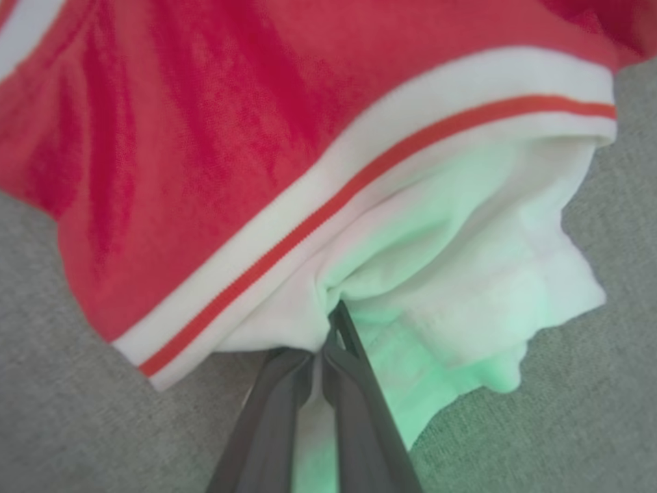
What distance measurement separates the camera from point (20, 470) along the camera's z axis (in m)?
0.086

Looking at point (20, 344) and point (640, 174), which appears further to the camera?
point (640, 174)

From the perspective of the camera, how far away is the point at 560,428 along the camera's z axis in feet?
0.374

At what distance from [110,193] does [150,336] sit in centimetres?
3.4

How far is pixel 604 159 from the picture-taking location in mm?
114

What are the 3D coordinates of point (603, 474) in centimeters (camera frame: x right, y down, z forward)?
(9.9, 8.2, 12.1)

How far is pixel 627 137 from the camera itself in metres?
0.118

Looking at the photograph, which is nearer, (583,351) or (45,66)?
(45,66)

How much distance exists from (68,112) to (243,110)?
0.129 ft

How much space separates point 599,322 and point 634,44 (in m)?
0.085

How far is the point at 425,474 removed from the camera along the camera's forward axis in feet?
0.343

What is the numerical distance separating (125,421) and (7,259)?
53 millimetres

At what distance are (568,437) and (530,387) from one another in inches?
1.05

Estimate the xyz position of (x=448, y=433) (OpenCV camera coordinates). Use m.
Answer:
(0.037, 0.058, 0.105)

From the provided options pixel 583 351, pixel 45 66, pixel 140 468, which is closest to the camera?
pixel 45 66

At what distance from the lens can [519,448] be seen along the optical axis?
11.1 cm

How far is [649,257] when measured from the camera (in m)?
0.121

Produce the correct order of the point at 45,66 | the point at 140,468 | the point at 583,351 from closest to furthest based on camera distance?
1. the point at 45,66
2. the point at 140,468
3. the point at 583,351

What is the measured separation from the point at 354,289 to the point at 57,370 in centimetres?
8.2

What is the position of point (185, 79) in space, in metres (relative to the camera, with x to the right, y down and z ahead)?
(-0.032, -0.038, 0.074)

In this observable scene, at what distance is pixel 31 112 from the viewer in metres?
0.070

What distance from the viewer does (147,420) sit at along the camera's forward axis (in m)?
0.090
